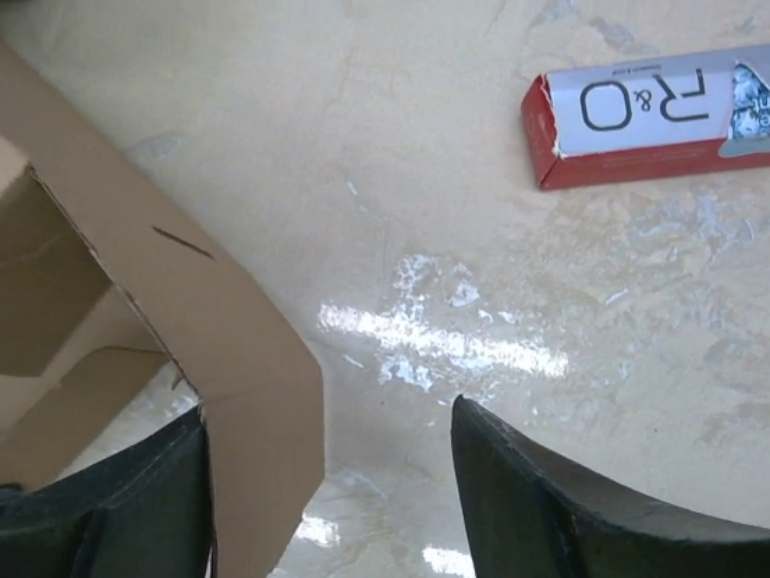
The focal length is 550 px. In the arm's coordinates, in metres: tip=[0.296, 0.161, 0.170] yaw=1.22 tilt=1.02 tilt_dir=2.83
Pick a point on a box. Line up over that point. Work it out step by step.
Box: at (698, 112)
Going straight down, the gripper lands at: (357, 415)
Gap right in the image ≈ 0.170 m
Gap up in the image ≈ 0.147 m
Image right, in the arm's axes = (cos(yaw), sin(yaw)) = (cos(1.22), sin(1.22)) = (0.344, 0.939)
Image up, in the arm's axes = (-sin(yaw), cos(yaw)) = (-0.939, 0.344)
Move = gap right * image right + gap up * image up = 0.170 * (0.344, 0.939) + 0.147 * (-0.939, 0.344) = (-0.080, 0.210) m
Target = tip + move = (0.296, 0.161) + (-0.080, 0.210) = (0.216, 0.371) m
Distance to move = sqrt((-0.080)^2 + 0.210^2) = 0.225 m
Already lined up (within 0.02 m)? 0.225 >= 0.02, so no
